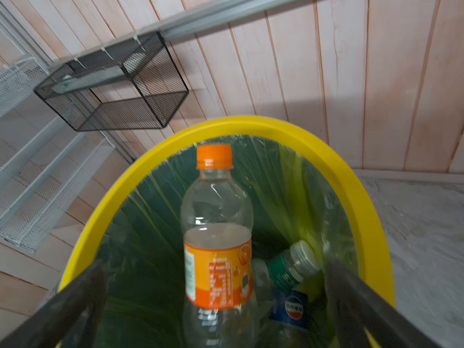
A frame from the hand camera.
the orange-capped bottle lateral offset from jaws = right 0.6 centimetres
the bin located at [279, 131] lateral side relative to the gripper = right
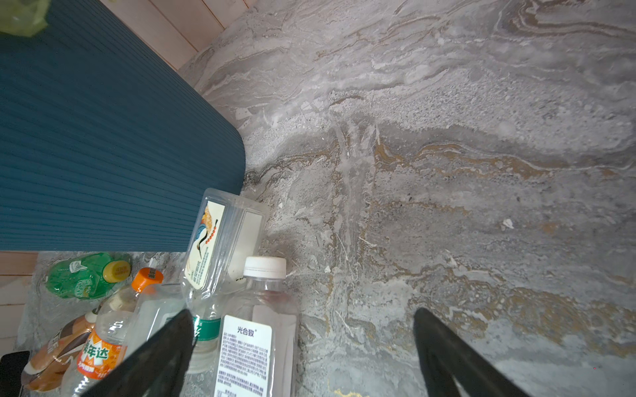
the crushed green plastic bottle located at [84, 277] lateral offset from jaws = left 34.7 centimetres
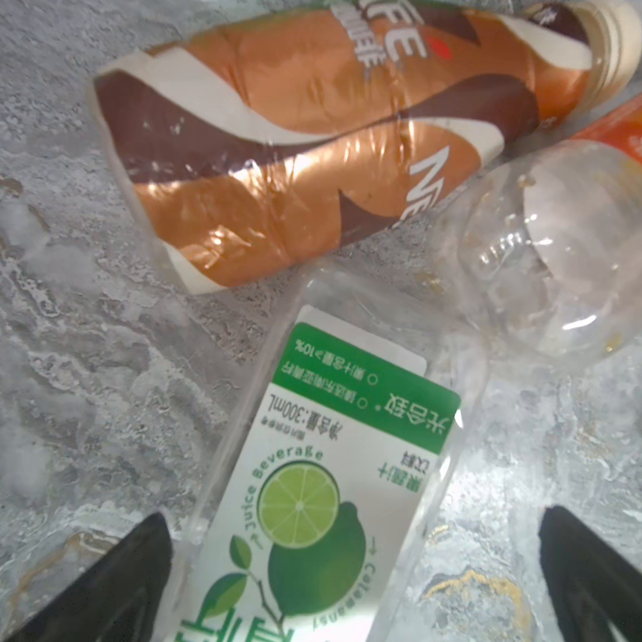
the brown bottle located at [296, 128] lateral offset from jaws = left 1.2 centimetres
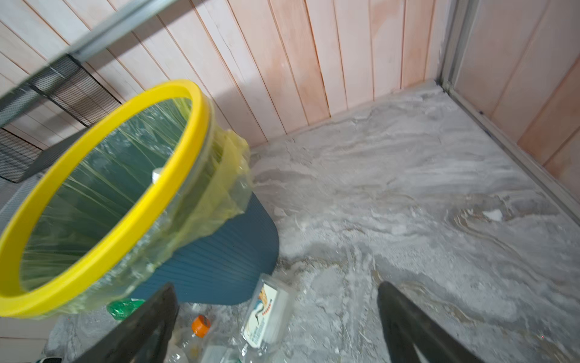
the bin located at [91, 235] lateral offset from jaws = left 26.1 centimetres
